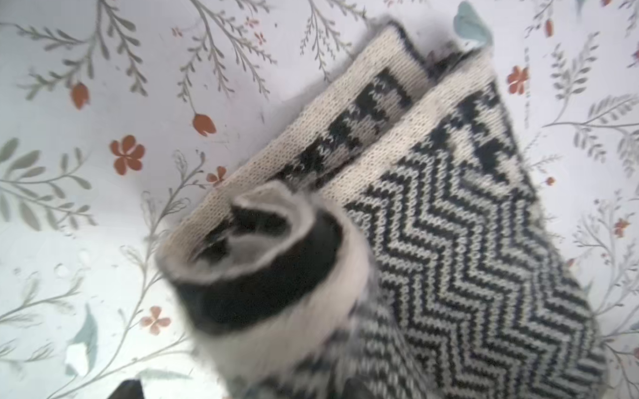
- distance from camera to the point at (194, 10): 140 mm
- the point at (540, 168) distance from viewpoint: 230 mm
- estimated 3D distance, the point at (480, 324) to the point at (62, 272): 231 mm
